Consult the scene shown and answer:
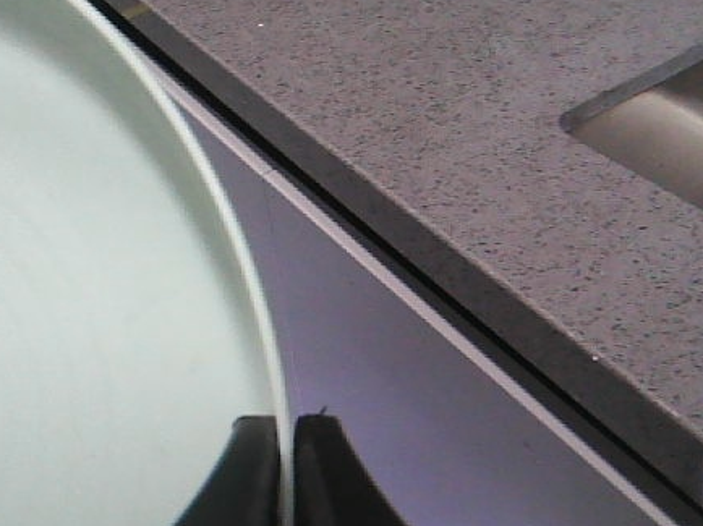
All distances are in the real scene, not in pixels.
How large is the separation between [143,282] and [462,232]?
289 millimetres

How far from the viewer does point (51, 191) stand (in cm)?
13.9

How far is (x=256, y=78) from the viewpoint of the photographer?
0.53m

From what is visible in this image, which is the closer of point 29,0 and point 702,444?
point 29,0

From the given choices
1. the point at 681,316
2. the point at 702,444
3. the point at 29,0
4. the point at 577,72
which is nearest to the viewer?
the point at 29,0

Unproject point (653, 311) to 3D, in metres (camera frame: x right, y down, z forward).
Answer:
(0.132, 0.022, 0.366)

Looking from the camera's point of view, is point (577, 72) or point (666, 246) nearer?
point (666, 246)

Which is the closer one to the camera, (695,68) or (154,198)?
(154,198)

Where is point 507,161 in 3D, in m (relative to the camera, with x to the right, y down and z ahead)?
(0.085, -0.056, 0.450)

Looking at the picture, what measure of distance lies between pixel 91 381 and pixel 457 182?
325 mm

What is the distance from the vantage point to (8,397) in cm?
14.1

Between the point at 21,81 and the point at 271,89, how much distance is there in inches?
15.42

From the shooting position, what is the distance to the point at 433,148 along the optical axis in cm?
46.3

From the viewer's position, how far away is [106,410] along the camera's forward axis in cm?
13.8

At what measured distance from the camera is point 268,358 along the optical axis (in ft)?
0.42

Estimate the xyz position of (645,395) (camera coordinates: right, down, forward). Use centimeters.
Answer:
(11.8, 5.4, 33.6)

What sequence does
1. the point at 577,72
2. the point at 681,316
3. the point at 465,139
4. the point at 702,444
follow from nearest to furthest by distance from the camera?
the point at 702,444
the point at 681,316
the point at 465,139
the point at 577,72

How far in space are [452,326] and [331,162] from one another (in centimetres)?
12.1

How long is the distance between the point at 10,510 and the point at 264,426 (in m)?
0.06

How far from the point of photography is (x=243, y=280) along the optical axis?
0.13 m

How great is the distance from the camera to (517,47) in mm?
535

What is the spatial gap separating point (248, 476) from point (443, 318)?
0.35 m

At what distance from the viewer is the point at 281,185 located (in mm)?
545
